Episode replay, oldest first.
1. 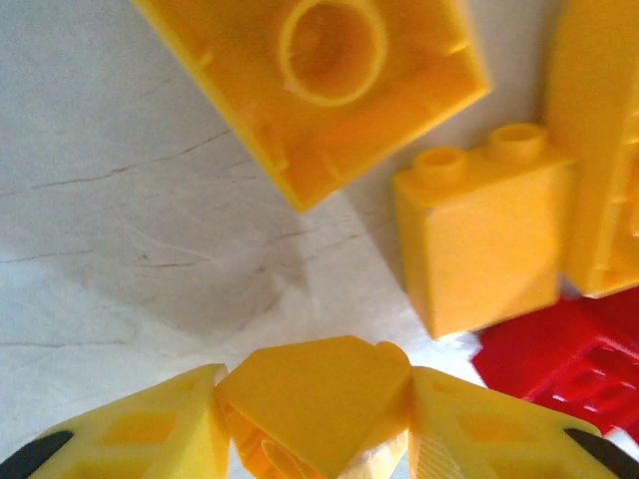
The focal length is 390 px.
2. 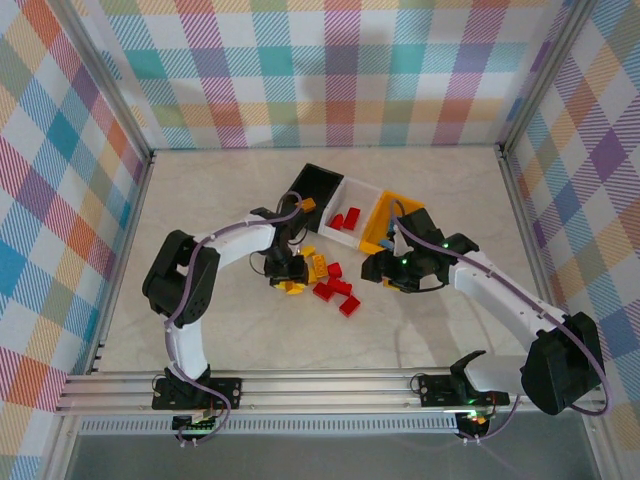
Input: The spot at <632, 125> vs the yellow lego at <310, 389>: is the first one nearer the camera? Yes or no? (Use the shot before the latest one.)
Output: Yes
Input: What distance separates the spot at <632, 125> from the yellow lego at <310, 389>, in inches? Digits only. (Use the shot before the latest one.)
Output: 2.9
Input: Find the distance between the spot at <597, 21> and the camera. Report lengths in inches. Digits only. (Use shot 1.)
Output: 2.4
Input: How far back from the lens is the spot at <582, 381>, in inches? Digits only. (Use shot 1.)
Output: 4.1
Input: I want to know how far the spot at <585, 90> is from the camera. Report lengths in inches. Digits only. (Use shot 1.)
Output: 2.6
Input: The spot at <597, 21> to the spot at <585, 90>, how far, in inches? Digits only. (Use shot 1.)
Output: 0.4
